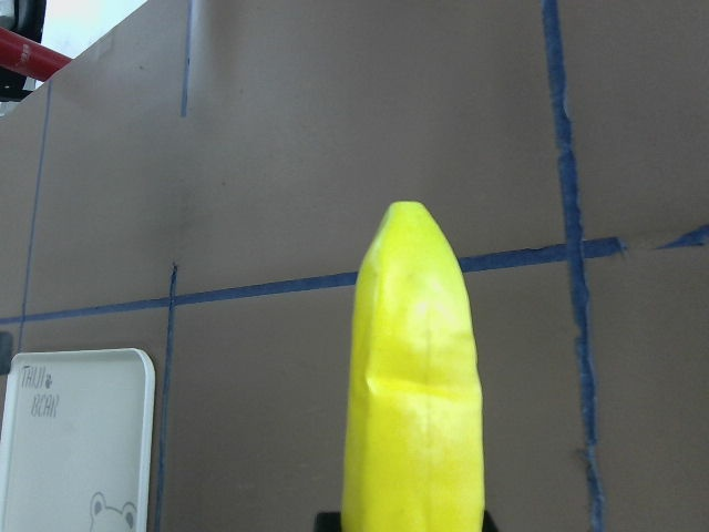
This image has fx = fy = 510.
Query: Relative to the point at (x=432, y=159), how far back does the point at (x=320, y=128) sit? (Unit: cm) Digits only.
Result: 7.5
Query: Next, the distance between the point at (x=259, y=499) and the point at (x=320, y=128). (Unit: cm) Digits only.
Result: 30.9
Query: Tell me how far into the scene the point at (x=609, y=24) sits, measured from the camera. (Unit: cm) Digits only.
Result: 29.5
Query: how much further back is the point at (x=355, y=235) compared to the point at (x=398, y=335)
(Unit: cm) Digits only.
Result: 28.1
